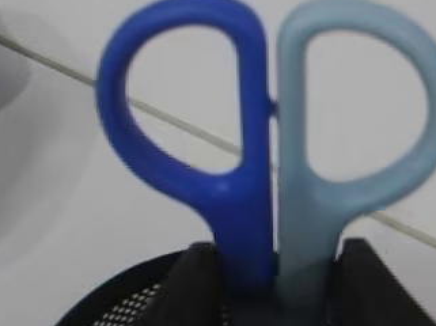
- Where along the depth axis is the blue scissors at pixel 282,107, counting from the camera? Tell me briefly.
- 10.5 centimetres or so.
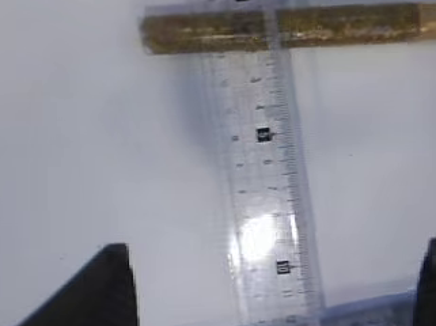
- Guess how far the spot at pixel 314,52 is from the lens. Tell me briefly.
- The depth is 24.1 centimetres.
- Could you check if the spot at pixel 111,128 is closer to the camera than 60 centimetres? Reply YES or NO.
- YES
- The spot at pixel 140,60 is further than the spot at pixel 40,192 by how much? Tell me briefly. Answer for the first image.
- The gap is 5.3 centimetres.
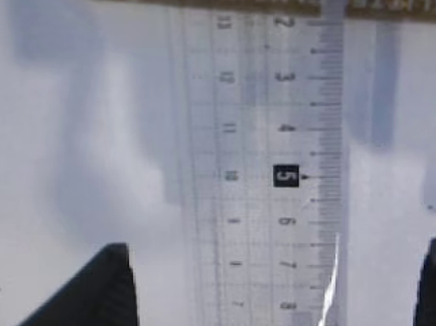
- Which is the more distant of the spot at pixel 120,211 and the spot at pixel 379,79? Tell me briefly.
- I think the spot at pixel 120,211.
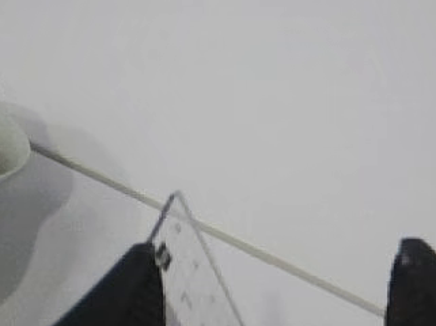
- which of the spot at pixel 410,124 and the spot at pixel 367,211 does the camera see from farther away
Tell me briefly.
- My answer is the spot at pixel 410,124.
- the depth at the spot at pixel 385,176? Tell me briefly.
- I'd say 37.6 centimetres.
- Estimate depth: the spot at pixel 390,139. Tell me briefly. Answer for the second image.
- About 24.4 centimetres.
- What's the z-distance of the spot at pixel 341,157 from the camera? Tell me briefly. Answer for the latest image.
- 39.0 centimetres or so.
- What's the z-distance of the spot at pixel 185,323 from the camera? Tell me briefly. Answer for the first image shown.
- Close to 9.0 centimetres.
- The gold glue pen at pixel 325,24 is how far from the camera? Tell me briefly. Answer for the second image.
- The camera is 22.7 centimetres from the gold glue pen at pixel 325,24.
